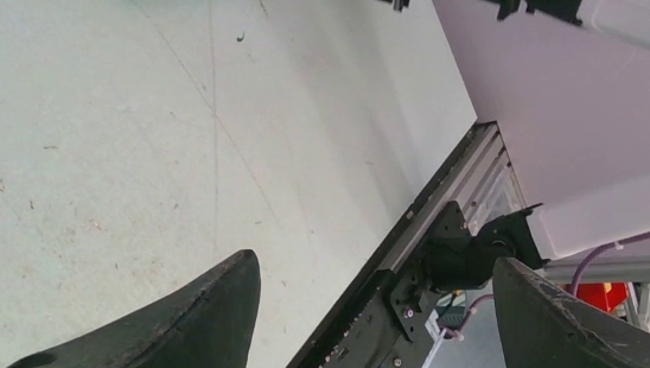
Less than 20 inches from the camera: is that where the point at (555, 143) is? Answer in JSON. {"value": false}
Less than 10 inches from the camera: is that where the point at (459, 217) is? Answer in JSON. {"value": false}
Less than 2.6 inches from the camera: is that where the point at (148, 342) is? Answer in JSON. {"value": false}
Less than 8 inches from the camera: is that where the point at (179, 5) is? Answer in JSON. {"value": false}
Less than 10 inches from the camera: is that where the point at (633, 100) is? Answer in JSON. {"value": false}
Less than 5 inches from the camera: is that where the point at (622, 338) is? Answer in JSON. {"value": true}
